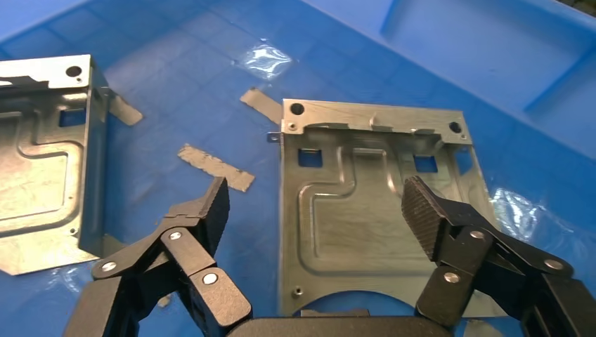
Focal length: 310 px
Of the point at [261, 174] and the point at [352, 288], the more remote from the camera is the point at [261, 174].
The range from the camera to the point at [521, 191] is 23.7 cm.
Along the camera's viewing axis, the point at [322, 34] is 28.6 cm out.
